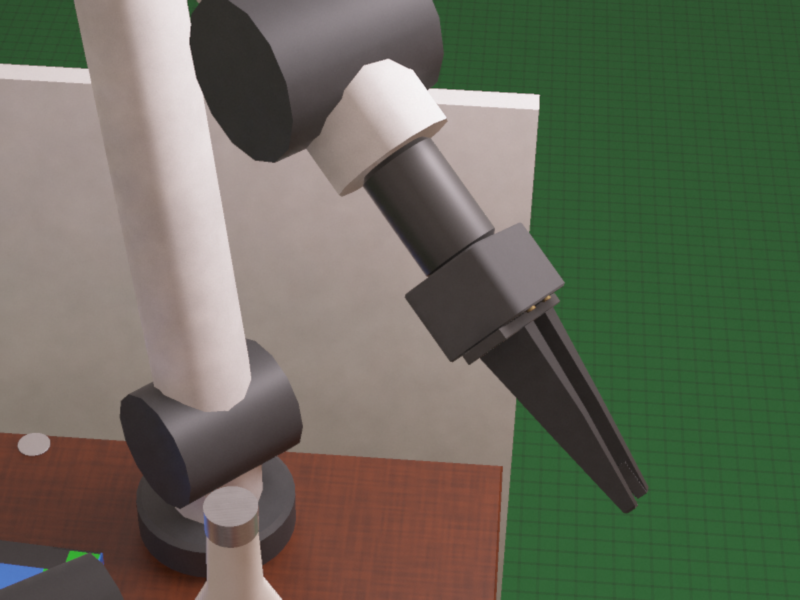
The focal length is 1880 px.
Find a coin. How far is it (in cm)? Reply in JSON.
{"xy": [34, 444], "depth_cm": 148.0}
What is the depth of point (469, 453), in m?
1.70
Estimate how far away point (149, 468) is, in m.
1.35
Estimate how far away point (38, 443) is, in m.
1.48
